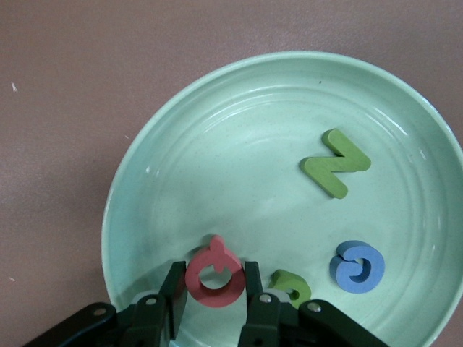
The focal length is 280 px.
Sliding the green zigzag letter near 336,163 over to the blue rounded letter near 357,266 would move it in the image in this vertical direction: down.
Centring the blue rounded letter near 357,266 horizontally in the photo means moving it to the left.
